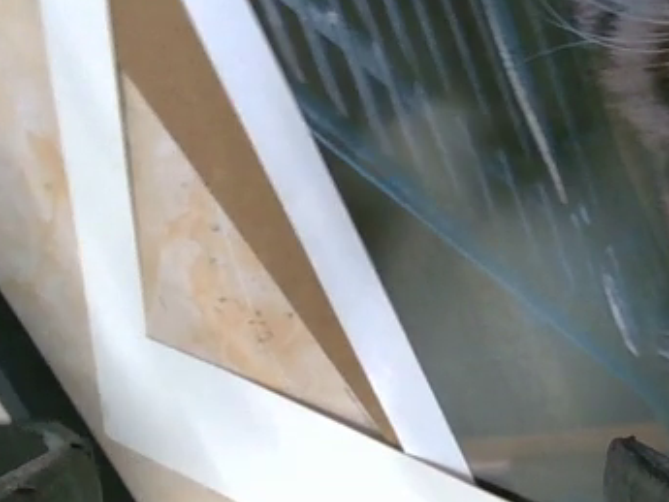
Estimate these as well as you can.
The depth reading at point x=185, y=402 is 0.258 m.
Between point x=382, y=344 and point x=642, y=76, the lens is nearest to point x=642, y=76.
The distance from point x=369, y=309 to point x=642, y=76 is 0.084 m.
